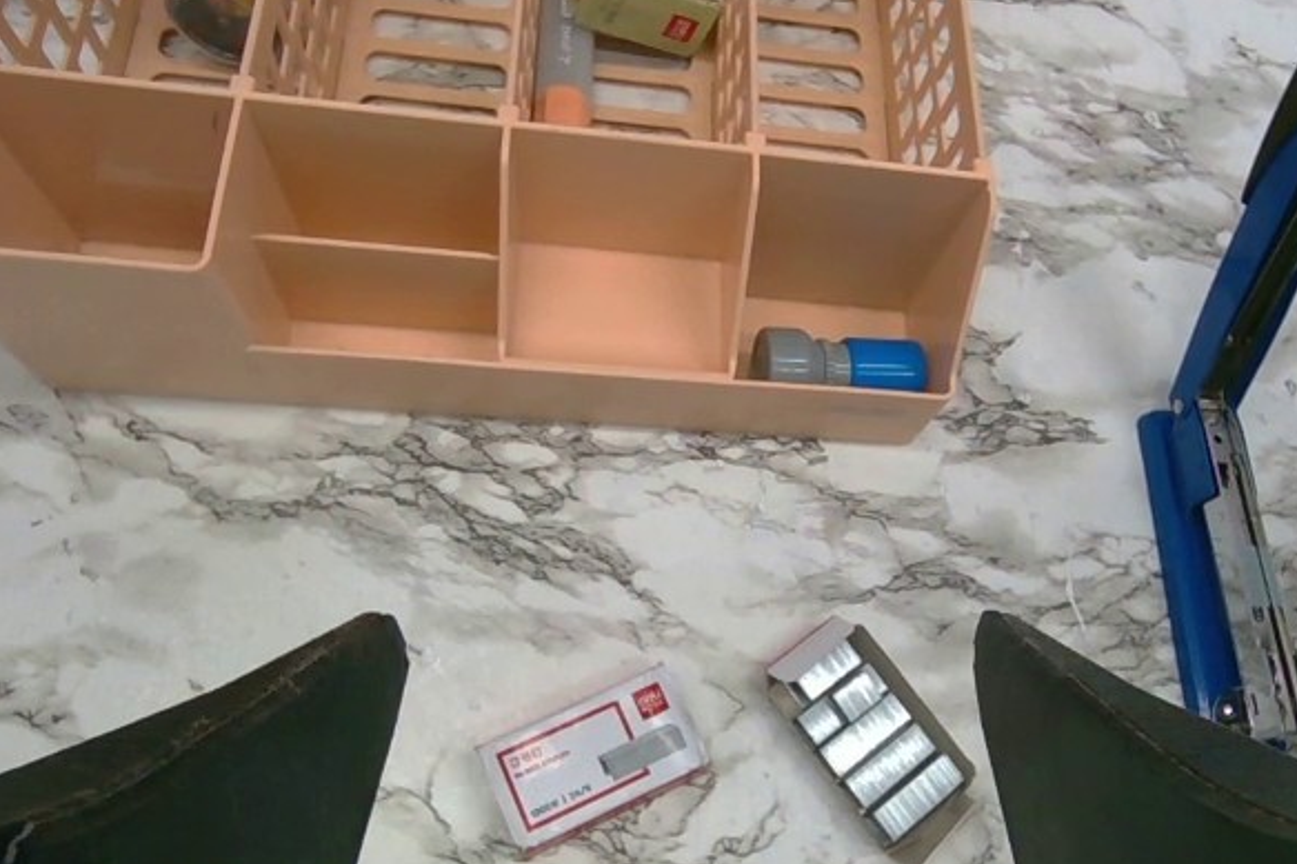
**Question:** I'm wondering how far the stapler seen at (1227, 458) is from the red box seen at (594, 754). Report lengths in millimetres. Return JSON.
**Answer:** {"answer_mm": 270}

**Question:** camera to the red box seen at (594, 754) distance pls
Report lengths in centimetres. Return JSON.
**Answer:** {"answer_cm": 31.4}

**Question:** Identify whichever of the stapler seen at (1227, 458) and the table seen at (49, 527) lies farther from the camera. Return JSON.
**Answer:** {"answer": "stapler"}

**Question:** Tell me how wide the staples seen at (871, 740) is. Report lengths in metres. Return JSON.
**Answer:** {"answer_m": 0.044}

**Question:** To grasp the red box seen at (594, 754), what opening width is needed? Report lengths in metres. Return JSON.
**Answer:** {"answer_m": 0.037}

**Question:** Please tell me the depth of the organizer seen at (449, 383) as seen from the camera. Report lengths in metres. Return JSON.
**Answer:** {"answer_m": 0.338}

